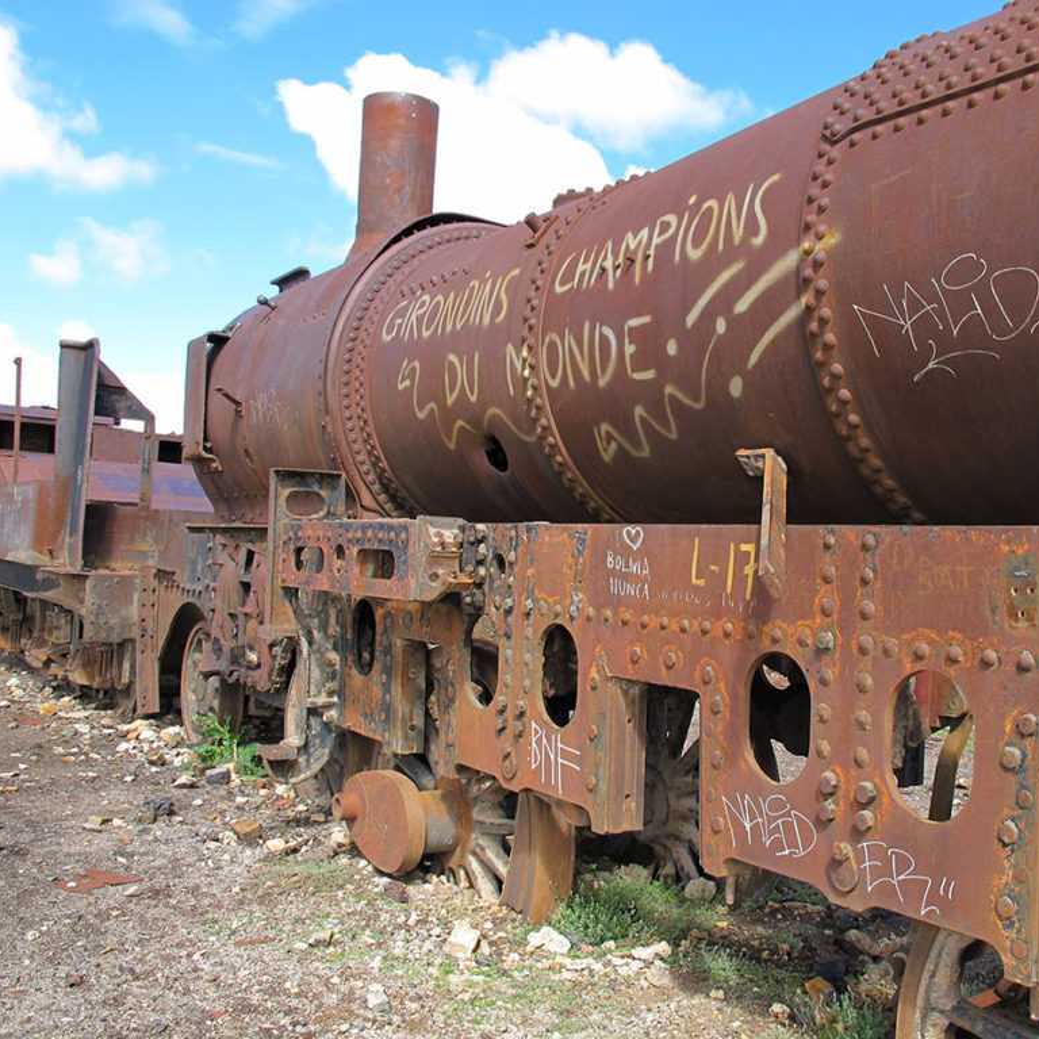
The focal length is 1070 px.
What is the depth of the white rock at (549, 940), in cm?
406.6
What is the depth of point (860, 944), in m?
4.30
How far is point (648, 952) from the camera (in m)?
4.01
